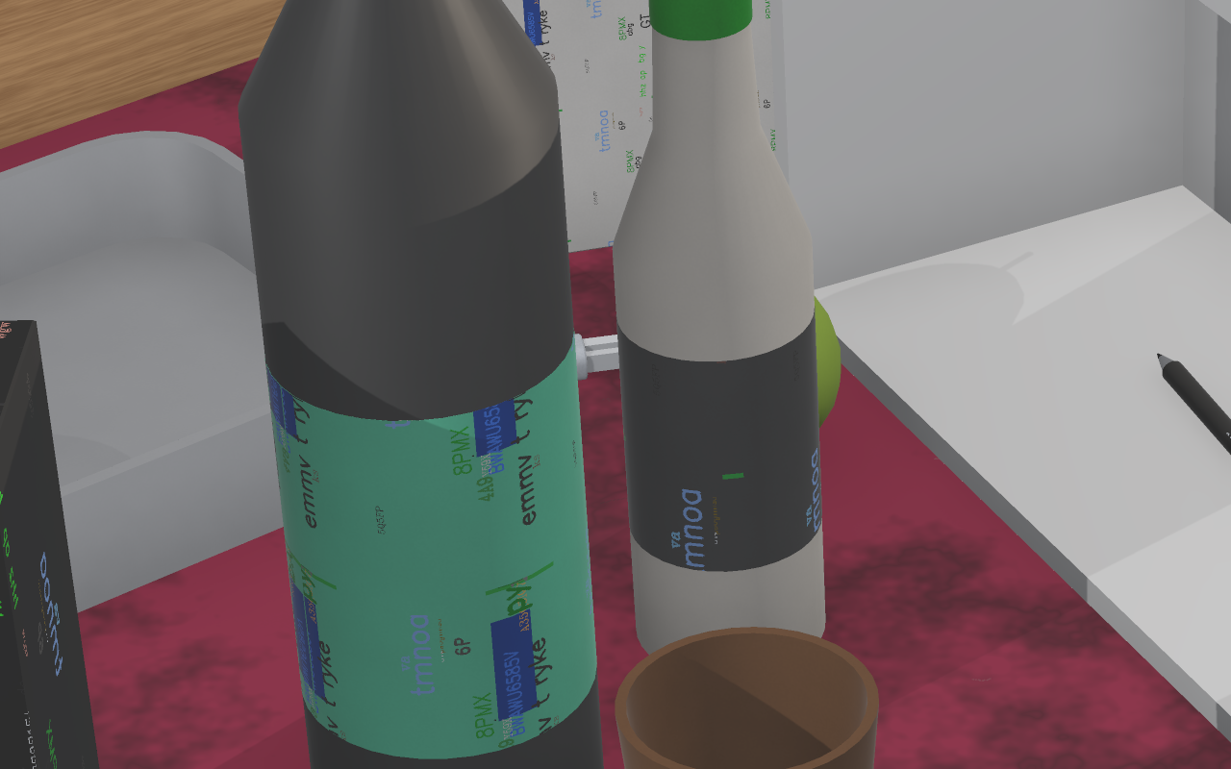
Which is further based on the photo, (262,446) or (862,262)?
(862,262)

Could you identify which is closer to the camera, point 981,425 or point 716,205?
point 716,205

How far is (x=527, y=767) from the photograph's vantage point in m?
1.292

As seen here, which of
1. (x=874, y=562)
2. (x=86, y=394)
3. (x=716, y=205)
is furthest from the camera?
(x=86, y=394)

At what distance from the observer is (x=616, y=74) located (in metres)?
1.579

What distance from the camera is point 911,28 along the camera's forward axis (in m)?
1.527

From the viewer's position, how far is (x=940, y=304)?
1.548m

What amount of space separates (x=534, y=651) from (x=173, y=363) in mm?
320

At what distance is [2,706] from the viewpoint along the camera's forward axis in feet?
3.764

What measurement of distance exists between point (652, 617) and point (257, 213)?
0.755 ft

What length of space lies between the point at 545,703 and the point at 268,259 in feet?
0.530

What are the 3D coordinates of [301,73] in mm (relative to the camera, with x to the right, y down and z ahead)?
(-84, -83, 1190)

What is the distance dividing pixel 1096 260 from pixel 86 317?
0.360m

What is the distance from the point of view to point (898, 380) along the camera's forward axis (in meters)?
1.506

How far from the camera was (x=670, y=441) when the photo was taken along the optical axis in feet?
4.389

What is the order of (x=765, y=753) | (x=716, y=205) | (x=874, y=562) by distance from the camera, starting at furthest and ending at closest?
(x=874, y=562), (x=716, y=205), (x=765, y=753)

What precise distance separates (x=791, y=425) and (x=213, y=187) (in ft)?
1.128

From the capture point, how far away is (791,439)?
1.343 meters

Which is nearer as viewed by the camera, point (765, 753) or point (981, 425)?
point (765, 753)

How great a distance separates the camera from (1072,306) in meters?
1.542

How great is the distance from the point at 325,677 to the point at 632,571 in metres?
0.173

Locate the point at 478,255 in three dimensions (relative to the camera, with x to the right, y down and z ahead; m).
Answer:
(-0.037, -0.035, 1.202)

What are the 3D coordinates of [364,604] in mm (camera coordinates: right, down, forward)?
(-71, 62, 1259)
